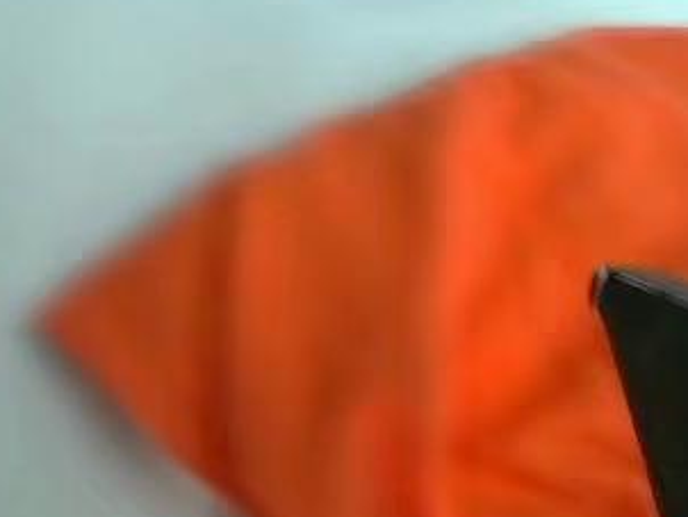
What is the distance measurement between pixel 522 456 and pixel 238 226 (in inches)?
2.64

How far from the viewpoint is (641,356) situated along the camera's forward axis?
10.0cm

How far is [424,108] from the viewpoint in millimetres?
204

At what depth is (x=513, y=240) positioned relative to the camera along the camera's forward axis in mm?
198

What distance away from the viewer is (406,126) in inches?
7.91

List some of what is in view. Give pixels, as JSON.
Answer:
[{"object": "cloth", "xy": [572, 452]}]

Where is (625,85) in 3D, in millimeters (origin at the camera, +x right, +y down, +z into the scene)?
(70, -44, 236)

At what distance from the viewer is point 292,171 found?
7.40 inches

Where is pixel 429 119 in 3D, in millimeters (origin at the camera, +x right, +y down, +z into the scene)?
(18, -31, 201)

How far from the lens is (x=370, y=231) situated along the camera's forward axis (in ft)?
0.60

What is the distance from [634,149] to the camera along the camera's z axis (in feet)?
0.73

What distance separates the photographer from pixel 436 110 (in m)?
0.20
